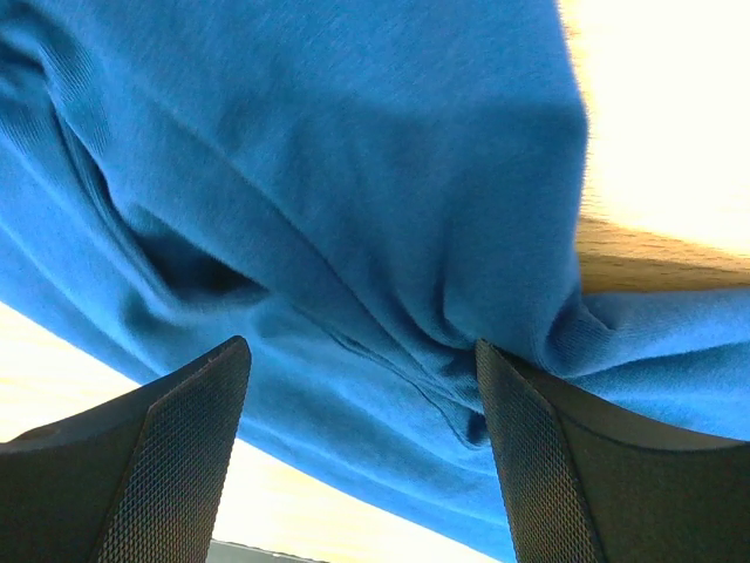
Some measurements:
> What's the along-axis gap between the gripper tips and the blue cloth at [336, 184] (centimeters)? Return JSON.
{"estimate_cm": 1.0}
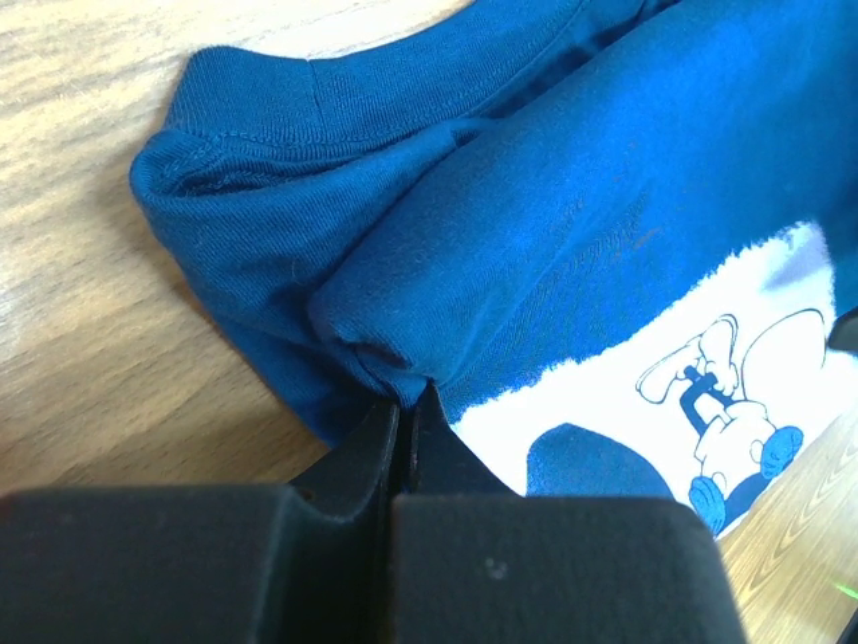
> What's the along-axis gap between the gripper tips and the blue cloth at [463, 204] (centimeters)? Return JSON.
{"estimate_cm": 2.4}
